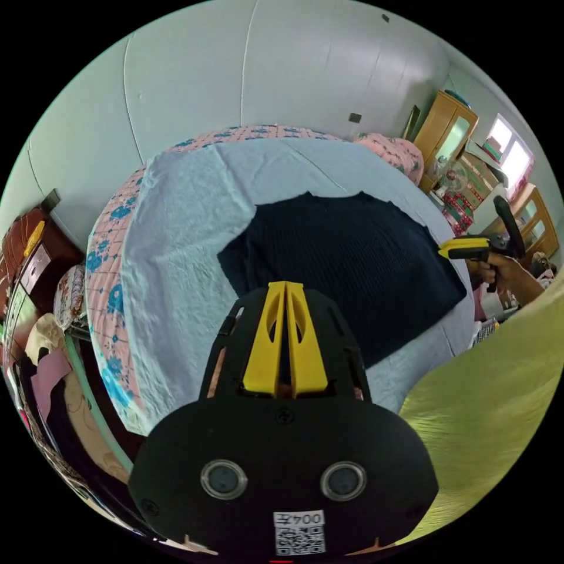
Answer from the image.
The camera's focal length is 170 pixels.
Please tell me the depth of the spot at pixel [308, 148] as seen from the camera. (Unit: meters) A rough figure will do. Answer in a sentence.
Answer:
From the viewpoint of this photo, the spot at pixel [308, 148] is 0.54 meters away.
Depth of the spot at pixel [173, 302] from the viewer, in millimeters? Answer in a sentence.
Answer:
The spot at pixel [173, 302] is at a depth of 228 millimeters.
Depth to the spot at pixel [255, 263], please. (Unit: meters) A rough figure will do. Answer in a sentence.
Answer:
The camera sees the spot at pixel [255, 263] at a depth of 0.24 meters.
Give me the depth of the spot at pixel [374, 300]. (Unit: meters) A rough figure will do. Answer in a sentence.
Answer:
Looking through the camera, the spot at pixel [374, 300] is about 0.25 meters away.
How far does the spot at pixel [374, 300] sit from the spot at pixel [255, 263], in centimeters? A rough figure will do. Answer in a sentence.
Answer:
The spot at pixel [255, 263] and the spot at pixel [374, 300] sit about 20 centimeters from each other.
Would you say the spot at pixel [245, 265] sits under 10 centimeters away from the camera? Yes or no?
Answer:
no
